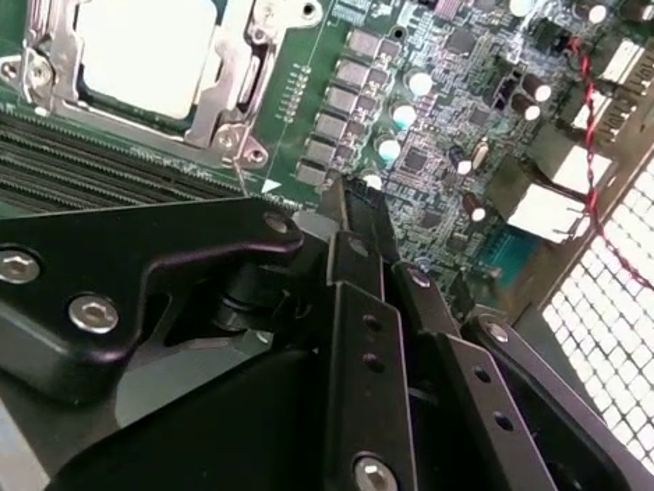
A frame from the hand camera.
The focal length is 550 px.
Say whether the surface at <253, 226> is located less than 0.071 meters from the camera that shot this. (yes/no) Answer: No.
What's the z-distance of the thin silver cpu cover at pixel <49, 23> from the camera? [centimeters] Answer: 18.1
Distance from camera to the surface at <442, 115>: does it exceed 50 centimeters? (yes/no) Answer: No.
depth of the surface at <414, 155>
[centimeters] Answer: 21.2
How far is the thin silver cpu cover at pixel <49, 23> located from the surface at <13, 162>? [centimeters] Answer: 5.8
